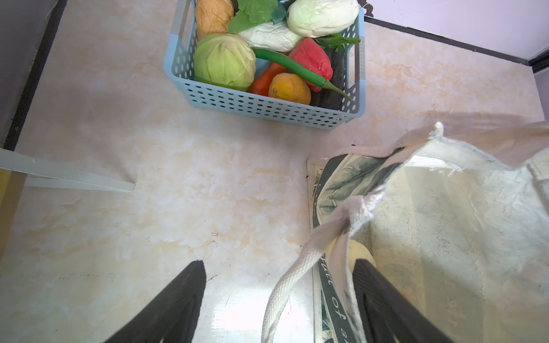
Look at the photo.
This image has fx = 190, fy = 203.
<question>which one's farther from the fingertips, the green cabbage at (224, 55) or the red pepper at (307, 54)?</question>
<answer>the red pepper</answer>
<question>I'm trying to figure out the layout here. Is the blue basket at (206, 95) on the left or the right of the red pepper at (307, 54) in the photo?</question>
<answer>left</answer>
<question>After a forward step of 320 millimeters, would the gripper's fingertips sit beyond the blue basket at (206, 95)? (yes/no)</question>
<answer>yes</answer>
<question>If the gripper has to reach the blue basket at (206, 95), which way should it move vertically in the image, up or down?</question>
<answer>up</answer>
